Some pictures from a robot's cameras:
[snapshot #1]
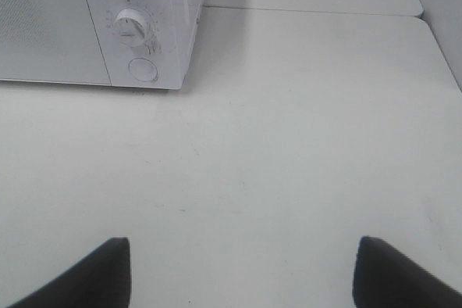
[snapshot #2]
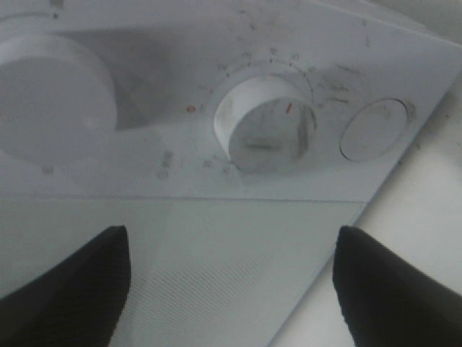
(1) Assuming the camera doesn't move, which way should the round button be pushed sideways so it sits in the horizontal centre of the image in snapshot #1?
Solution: right
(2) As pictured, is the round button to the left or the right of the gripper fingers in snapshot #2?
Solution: right
